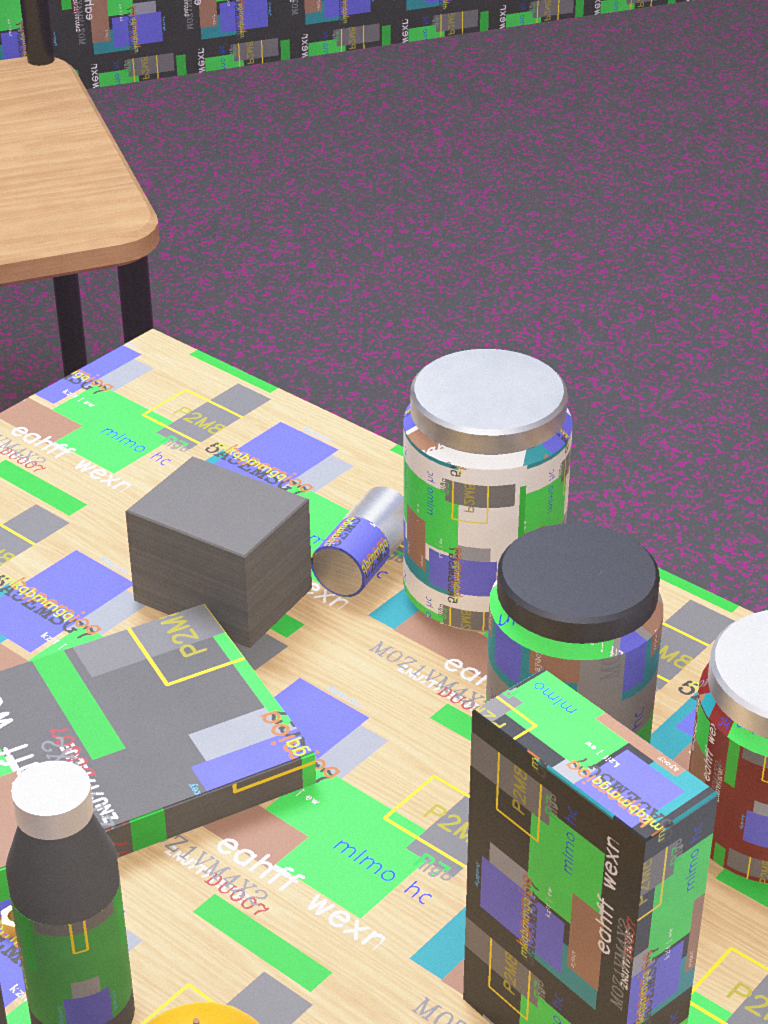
**Question:** Tell me how wide the jar seen at (479, 475) is.
a. 83 mm
b. 139 mm
c. 30 mm
d. 50 mm
**Answer:** a

**Question:** For the log: distance between the bottle seen at (67, 902) and the box seen at (580, 865)?
a. 200 mm
b. 435 mm
**Answer:** a

**Question:** What is the length of the jar seen at (479, 475) at its widest or tallest, whichever is longer?
a. 146 mm
b. 622 mm
c. 1283 mm
d. 302 mm
**Answer:** a

